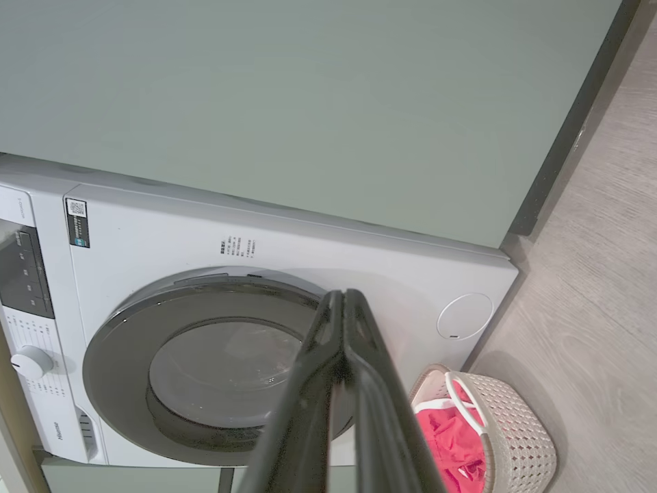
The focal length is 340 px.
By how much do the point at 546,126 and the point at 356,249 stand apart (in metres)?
0.34

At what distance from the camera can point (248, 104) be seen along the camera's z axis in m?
0.43

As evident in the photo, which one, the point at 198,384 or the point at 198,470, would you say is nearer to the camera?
the point at 198,384

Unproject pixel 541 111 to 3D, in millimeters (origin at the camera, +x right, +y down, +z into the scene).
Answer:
(311, -197, 483)

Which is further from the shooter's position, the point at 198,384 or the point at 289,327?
the point at 198,384

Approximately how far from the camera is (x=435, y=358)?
66.4cm

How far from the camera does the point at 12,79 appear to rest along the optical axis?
1.275 ft

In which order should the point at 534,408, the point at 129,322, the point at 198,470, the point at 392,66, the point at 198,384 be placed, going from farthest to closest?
the point at 198,470 > the point at 198,384 > the point at 534,408 > the point at 129,322 > the point at 392,66

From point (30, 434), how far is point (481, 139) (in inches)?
39.72

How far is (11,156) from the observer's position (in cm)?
46.6

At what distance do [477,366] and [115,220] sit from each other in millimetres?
717

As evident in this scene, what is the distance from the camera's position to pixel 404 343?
2.076 ft

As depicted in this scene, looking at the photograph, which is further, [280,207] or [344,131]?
[280,207]

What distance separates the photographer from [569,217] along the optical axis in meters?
0.55

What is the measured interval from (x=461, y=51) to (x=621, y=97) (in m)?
0.29

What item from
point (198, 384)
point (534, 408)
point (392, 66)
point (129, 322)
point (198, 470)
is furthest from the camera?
point (198, 470)

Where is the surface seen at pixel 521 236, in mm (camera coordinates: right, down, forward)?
(387, -20, 652)

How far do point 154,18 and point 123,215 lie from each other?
0.779 ft

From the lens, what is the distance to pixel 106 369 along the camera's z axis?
517mm

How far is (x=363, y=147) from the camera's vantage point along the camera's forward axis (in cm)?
47.4

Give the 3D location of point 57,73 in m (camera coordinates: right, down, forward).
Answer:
(-0.307, -0.196, 0.393)

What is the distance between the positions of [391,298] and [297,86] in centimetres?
35.8

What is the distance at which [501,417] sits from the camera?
1.576 ft
